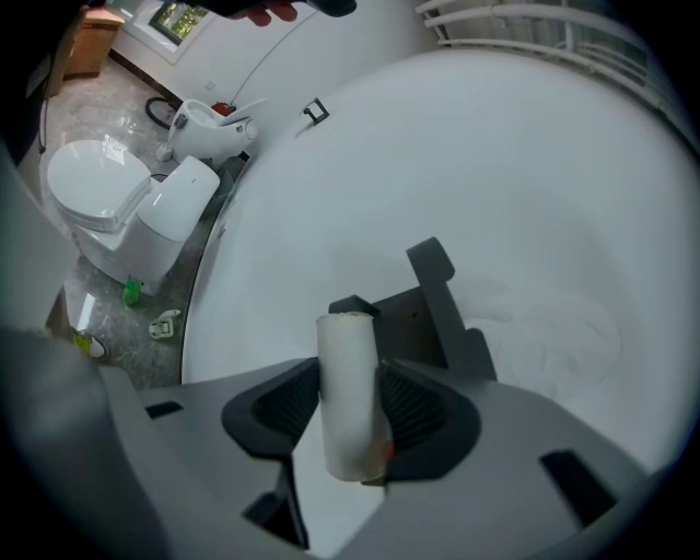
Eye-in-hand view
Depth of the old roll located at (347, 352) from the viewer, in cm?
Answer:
approximately 8.9 centimetres
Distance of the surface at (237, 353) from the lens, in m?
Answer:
approximately 0.290 metres
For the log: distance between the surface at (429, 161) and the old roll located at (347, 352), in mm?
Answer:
approximately 285 millimetres
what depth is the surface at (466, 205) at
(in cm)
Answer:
approximately 16.2 centimetres
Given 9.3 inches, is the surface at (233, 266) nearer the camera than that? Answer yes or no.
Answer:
no
